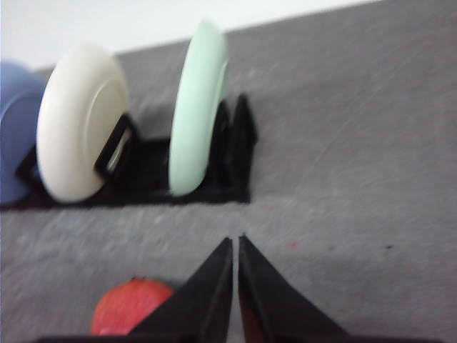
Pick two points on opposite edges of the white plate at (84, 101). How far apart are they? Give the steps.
Real size ≈ 17.4 cm
Edges: (54, 197), (102, 50)
Size in the image = √((102 − 54)² + (197 − 50)²) = 155 px
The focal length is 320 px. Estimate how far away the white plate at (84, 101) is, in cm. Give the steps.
Depth = focal length × real size / size in the image = 320 × 17.4 / 155 = 35.9 cm
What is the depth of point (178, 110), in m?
0.27
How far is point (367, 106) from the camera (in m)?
0.44
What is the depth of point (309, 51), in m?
0.56
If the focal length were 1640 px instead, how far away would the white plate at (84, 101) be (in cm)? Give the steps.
Depth = focal length × real size / size in the image = 1640 × 17.4 / 155 = 184.1 cm
